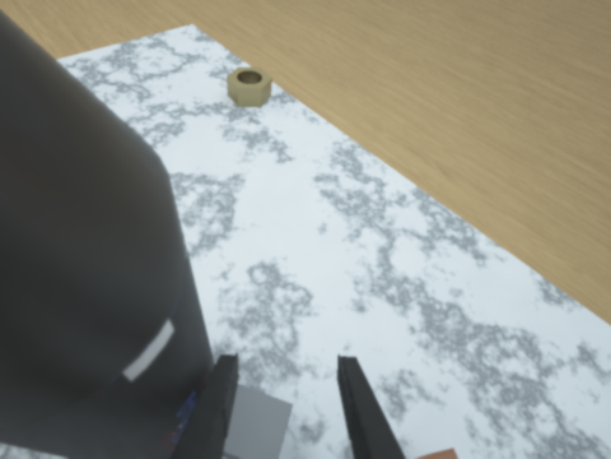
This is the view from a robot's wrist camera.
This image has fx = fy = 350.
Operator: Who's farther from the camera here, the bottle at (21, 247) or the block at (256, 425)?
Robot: block
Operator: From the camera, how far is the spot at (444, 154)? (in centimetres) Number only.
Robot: 158.8
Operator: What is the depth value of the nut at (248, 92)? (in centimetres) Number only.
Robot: 33.2
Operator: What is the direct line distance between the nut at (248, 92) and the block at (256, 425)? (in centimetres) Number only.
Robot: 28.1
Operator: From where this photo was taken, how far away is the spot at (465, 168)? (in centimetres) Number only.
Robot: 154.6
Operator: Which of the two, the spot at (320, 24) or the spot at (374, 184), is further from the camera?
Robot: spot at (320, 24)
